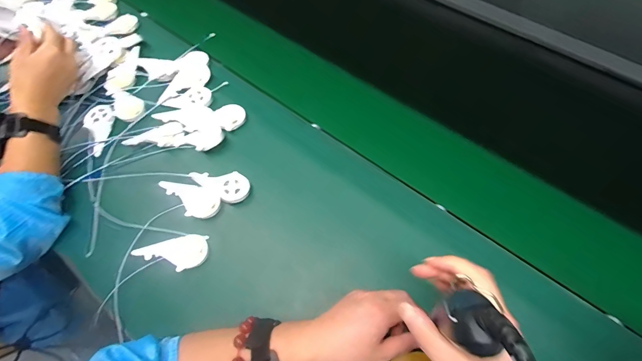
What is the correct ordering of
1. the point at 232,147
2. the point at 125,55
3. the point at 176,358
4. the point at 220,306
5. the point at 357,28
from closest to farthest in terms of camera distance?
1. the point at 176,358
2. the point at 220,306
3. the point at 232,147
4. the point at 125,55
5. the point at 357,28

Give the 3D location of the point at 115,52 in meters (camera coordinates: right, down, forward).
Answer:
(-0.379, -0.238, 0.623)

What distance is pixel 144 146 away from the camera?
563 millimetres

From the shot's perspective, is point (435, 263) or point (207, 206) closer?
point (435, 263)

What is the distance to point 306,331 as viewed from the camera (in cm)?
36.9

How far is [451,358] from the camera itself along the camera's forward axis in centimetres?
24.9

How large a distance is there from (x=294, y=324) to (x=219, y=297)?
0.15 metres

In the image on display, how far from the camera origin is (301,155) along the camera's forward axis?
0.53m

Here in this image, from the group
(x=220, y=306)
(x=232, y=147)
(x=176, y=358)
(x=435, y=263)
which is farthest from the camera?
(x=232, y=147)

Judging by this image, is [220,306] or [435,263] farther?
[220,306]

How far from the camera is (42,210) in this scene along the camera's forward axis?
0.48 metres

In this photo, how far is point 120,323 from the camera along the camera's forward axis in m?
0.46

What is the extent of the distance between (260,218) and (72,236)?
27.9 cm

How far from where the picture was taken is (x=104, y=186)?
542 millimetres

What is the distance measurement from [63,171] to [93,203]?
0.286ft

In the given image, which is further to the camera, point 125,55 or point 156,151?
point 125,55

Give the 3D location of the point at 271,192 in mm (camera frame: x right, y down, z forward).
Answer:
(-76, 17, 514)

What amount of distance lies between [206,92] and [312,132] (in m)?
0.20

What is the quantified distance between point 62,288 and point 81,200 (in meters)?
0.34

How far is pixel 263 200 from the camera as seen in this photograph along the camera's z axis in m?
0.51

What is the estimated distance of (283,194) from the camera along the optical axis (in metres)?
0.51

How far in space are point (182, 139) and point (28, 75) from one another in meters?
0.23

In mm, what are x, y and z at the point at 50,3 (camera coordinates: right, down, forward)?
(-577, -380, 723)
